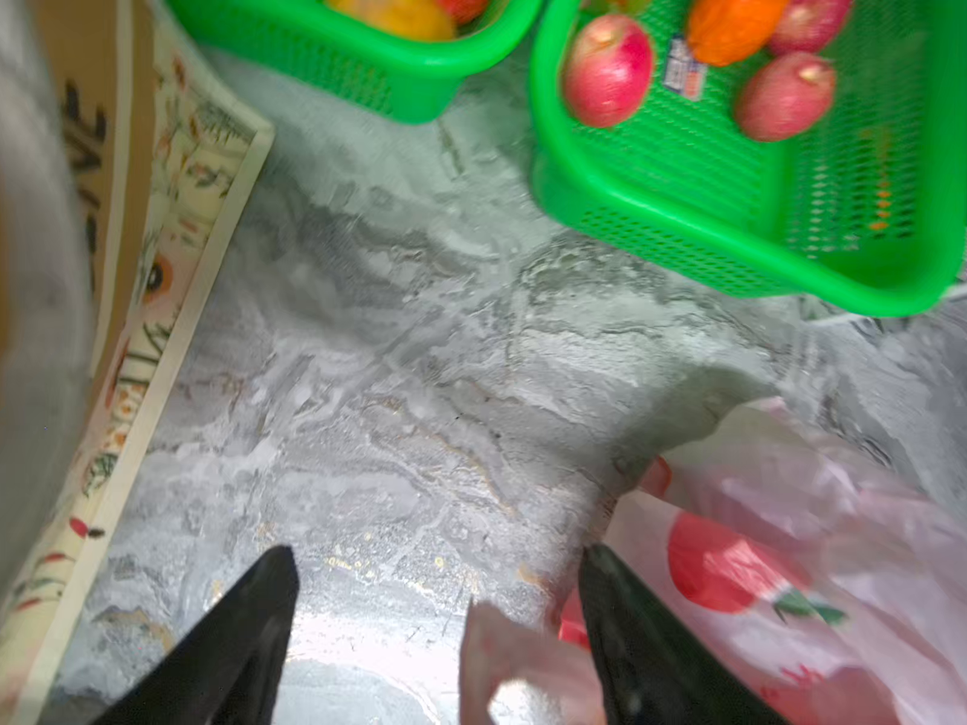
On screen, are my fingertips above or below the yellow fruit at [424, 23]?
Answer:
below
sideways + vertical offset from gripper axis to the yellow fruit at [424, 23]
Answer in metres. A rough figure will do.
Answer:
left by 0.01 metres and up by 0.14 metres
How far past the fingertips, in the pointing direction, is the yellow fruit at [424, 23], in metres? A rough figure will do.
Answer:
0.24 metres
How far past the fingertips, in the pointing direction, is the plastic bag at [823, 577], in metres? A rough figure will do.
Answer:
0.05 metres
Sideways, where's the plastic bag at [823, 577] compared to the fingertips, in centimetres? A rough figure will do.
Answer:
right by 17 centimetres
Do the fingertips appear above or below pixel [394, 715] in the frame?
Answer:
above
